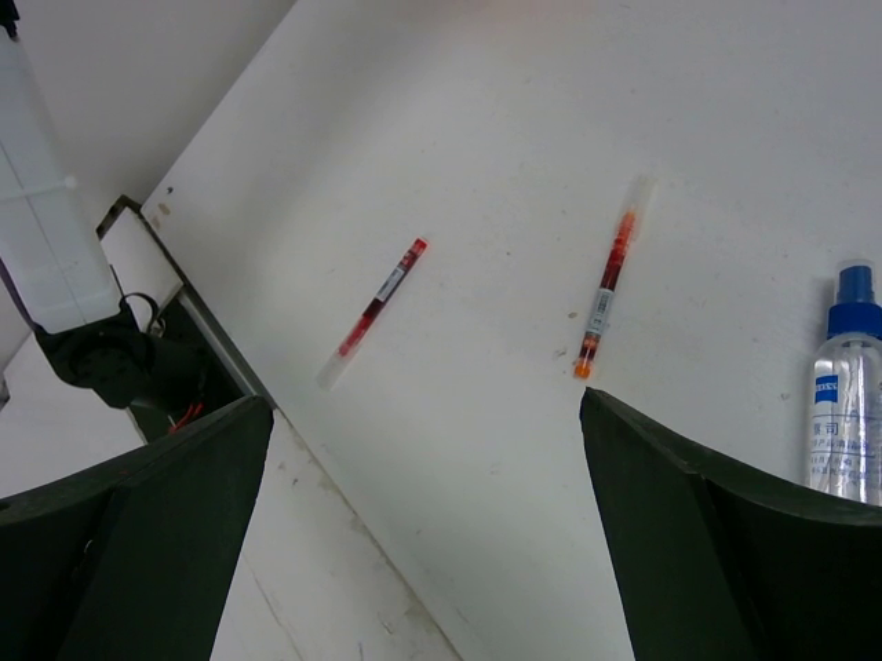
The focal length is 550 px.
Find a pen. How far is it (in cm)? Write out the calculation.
Location: (641, 192)
Endpoints: (577, 376), (645, 176)
Size in the image = √((645 − 577)² + (376 − 176)²) = 211 px
Actual size ≈ 14.4 cm
Distance from the camera = focal length × actual size / size in the image = 550 × 14.4 / 211 = 37.5 cm
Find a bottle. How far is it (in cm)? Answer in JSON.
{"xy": [846, 378], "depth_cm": 25.6}
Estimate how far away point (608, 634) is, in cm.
29.5
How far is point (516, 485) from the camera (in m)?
0.343
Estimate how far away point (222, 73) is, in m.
0.665
